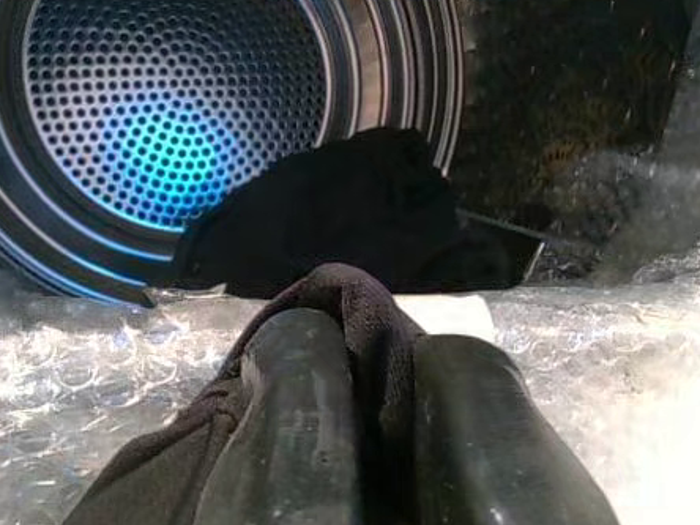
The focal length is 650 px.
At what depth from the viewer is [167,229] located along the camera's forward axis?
0.699 meters

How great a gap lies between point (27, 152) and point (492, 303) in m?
0.594

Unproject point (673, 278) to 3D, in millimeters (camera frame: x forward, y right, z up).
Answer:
(215, 107, -5)

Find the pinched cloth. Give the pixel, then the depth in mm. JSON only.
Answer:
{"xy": [355, 309], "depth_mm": 93}

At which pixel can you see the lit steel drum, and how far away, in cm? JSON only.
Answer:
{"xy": [164, 100], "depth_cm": 68.7}

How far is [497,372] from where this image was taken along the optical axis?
0.075 metres

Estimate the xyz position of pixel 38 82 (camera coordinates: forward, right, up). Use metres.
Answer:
(0.631, -0.315, 0.182)

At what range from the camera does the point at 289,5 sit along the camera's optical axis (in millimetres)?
721

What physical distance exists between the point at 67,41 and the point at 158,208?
192 millimetres

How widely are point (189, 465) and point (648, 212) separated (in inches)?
10.09

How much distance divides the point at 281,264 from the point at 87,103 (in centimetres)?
44.7

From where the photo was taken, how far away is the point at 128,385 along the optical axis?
145mm

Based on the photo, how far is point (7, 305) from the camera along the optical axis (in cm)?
15.0

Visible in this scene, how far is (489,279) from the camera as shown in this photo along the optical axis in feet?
0.933

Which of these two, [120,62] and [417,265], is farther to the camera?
[120,62]

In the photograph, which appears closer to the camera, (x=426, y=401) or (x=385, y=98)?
(x=426, y=401)

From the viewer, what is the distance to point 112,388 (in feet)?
0.470

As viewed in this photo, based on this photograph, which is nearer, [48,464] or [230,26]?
[48,464]

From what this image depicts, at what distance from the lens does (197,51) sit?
2.278ft
